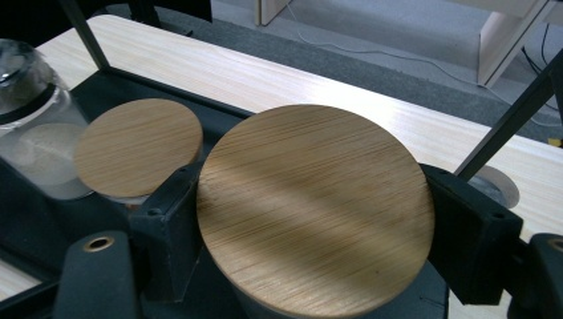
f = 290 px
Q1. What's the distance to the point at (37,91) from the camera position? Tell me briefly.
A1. The camera is separated from the point at (37,91) by 16.7 cm.

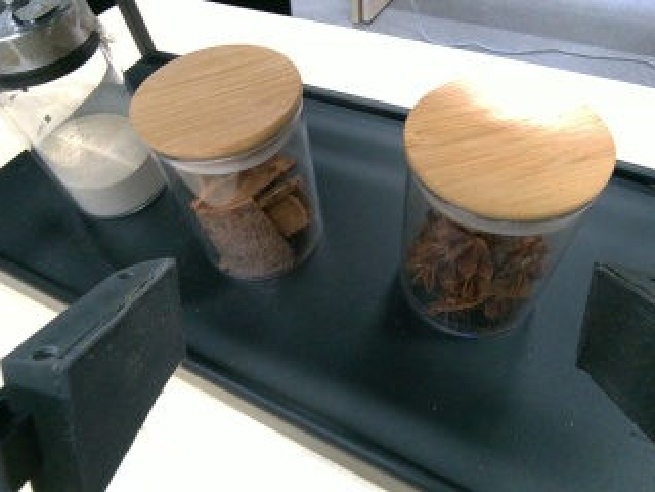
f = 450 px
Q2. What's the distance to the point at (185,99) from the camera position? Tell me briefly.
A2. The camera is separated from the point at (185,99) by 17.2 cm.

